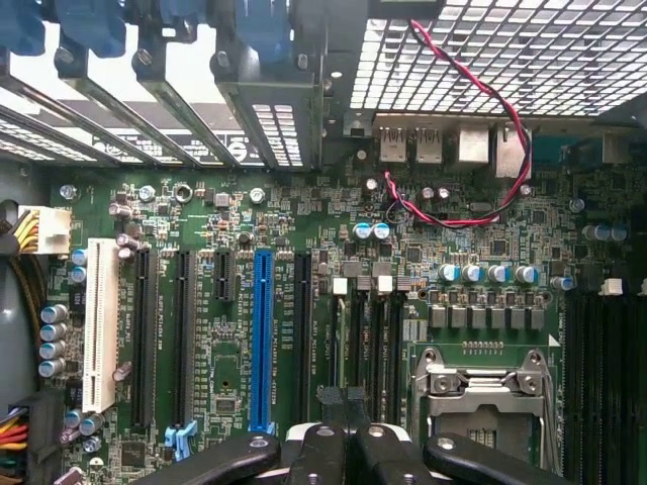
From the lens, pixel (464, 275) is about 21 cm away.
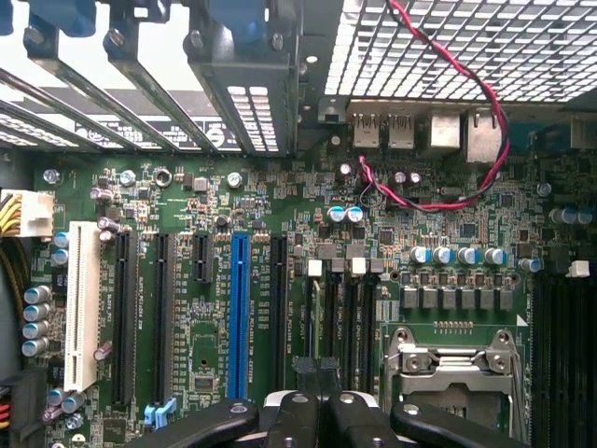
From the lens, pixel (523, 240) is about 20 cm away.
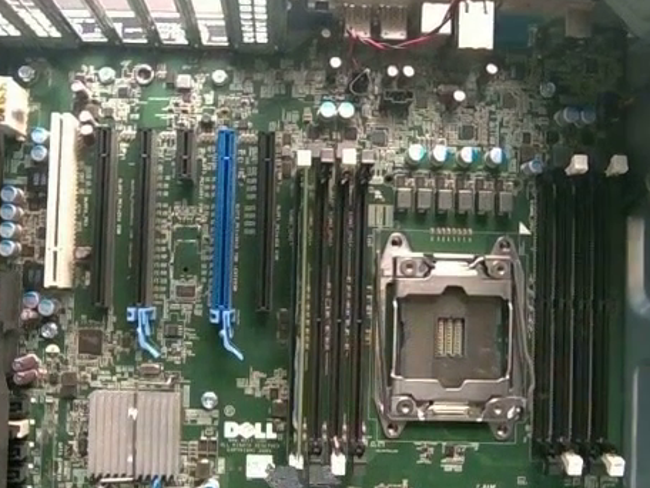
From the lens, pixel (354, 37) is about 29 cm away.
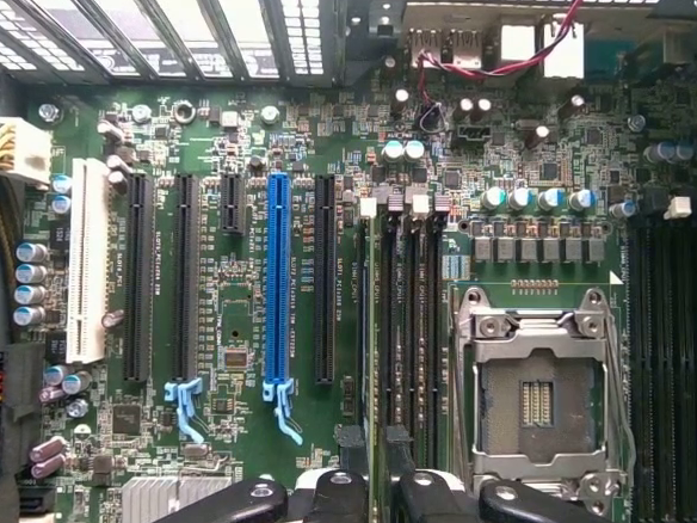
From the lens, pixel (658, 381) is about 21 cm away.
